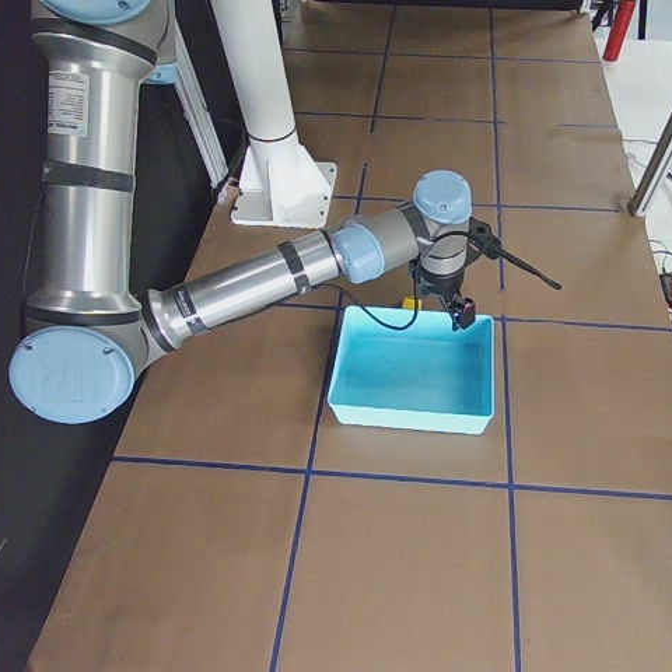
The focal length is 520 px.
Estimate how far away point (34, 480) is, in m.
0.95
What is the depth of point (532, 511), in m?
0.98
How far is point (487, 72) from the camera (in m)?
1.88
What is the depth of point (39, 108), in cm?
86.3
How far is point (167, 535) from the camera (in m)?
0.96
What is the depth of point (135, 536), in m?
0.96
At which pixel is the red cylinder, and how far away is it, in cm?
(620, 20), 200.9 cm
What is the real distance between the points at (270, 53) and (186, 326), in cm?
70.2
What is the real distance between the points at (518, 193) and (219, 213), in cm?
85.2
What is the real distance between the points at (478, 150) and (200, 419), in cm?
112.5
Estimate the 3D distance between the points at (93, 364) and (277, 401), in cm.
56.7
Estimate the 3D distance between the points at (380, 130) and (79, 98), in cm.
122.6
